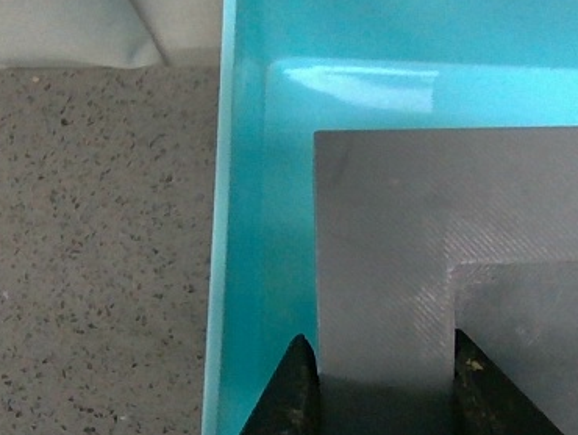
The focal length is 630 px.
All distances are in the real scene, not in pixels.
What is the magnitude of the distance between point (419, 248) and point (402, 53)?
210mm

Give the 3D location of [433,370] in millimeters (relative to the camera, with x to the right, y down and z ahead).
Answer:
(21, 22, 88)

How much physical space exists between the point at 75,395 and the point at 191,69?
15.1 cm

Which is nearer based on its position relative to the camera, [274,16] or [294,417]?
[294,417]

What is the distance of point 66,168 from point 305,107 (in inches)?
4.26

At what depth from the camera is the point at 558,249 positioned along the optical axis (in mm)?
89

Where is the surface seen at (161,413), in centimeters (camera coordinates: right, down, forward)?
(-5.0, 7.7, 24.2)

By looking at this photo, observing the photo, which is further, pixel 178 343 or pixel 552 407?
pixel 178 343

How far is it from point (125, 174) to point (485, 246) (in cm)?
21.4

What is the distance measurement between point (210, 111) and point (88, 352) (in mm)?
117

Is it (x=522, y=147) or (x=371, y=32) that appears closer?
(x=522, y=147)

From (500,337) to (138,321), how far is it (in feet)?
0.603

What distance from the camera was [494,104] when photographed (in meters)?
0.284

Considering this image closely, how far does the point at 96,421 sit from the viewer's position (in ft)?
0.791

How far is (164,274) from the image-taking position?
10.30 inches

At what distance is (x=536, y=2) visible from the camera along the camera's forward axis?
245mm

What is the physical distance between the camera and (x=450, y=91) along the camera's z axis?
28.5 centimetres

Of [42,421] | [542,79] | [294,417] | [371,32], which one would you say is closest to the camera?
[294,417]

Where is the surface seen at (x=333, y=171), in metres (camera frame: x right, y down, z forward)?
(0.007, -0.007, 0.091)

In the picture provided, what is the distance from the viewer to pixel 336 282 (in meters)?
0.090

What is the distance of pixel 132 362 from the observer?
0.249m

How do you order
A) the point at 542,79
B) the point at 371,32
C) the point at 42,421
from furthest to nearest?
the point at 542,79 → the point at 371,32 → the point at 42,421

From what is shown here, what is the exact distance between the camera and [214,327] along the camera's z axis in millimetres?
157
